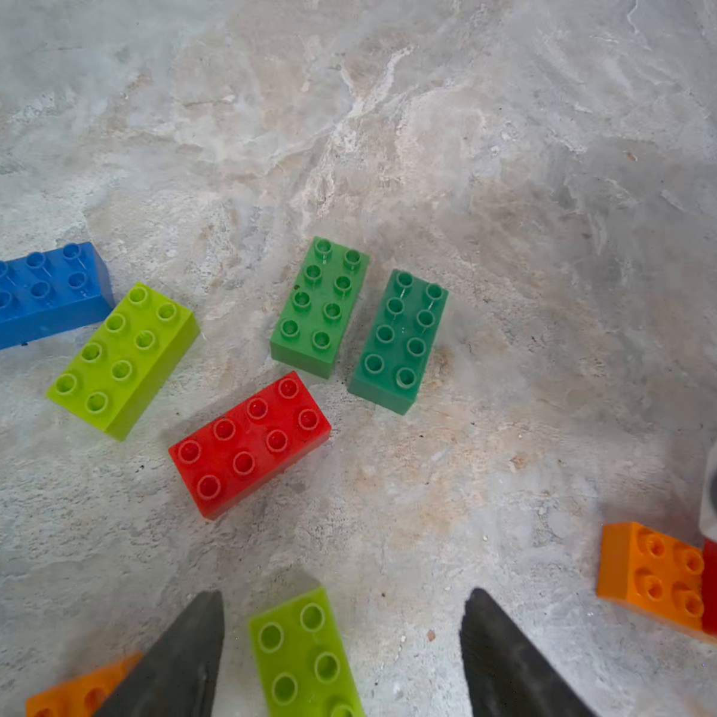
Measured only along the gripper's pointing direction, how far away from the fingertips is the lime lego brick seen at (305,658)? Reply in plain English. Moving straight along its axis, the tool tip reaches the level of the lime lego brick seen at (305,658) after 0.9 inches.
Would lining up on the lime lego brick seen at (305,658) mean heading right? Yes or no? No
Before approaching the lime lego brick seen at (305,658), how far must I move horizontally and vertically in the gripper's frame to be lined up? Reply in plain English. To line the gripper up with the lime lego brick seen at (305,658) in its own frame, it should move 0.5 inches to the left and 2.4 inches down.
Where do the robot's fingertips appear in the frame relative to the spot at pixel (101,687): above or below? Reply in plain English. In the frame, the robot's fingertips are above the spot at pixel (101,687).
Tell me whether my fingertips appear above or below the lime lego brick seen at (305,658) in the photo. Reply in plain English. The fingertips appear above the lime lego brick seen at (305,658) in the photo.
